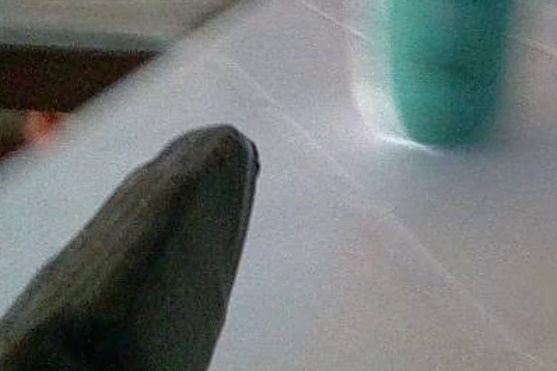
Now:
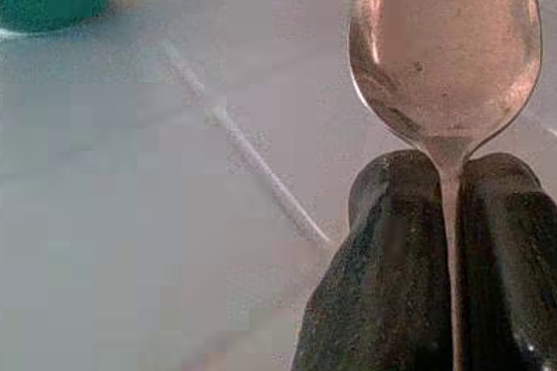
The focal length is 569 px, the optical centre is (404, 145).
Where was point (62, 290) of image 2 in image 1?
out of view
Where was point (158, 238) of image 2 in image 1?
out of view
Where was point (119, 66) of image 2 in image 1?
[550, 179]
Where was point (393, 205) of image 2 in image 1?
on the gripper
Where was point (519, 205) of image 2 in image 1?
on the gripper
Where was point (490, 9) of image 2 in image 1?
out of view
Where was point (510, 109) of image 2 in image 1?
out of view
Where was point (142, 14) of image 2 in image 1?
[517, 121]
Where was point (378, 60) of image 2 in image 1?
out of view
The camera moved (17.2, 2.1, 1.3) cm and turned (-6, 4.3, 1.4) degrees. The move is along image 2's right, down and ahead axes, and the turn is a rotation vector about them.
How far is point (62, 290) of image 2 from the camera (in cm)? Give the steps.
In image 1: out of view, so can't triangulate
Depth ≈ 15.1 cm
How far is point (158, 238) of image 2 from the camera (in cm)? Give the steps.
In image 1: out of view, so can't triangulate
Depth ≈ 16.7 cm
